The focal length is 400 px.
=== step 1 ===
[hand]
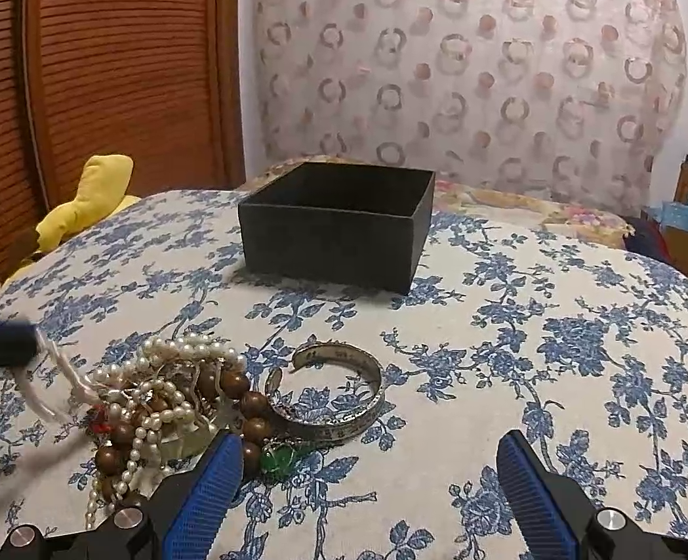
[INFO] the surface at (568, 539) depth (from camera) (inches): 2.3
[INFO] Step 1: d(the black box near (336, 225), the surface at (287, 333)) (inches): 3.1
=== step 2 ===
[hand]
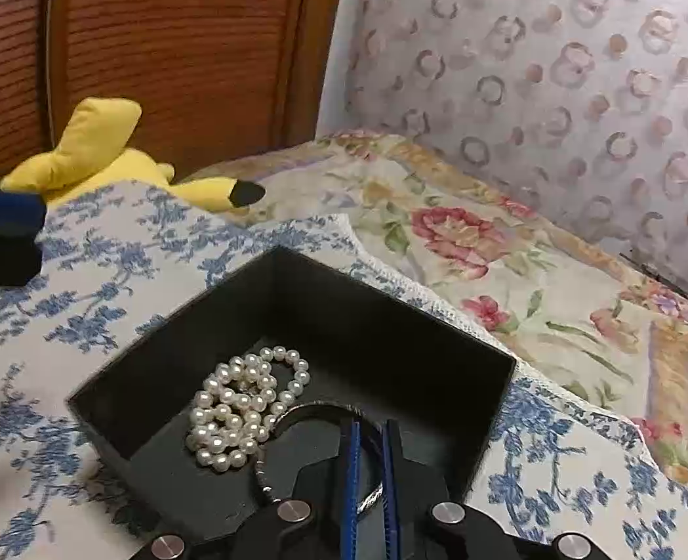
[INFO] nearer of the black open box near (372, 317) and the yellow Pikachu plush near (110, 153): black open box
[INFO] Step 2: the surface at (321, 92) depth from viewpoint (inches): 80.2
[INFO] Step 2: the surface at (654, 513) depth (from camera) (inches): 5.9
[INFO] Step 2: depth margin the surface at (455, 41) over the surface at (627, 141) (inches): 9.7
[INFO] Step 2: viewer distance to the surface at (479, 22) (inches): 60.0
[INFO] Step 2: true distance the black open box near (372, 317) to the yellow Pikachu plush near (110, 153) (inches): 21.5
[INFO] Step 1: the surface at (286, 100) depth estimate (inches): 85.5
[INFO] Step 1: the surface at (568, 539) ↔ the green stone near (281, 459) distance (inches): 4.9
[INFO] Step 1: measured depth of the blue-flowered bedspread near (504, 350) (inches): 8.8
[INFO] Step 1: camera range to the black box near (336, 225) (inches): 10.5
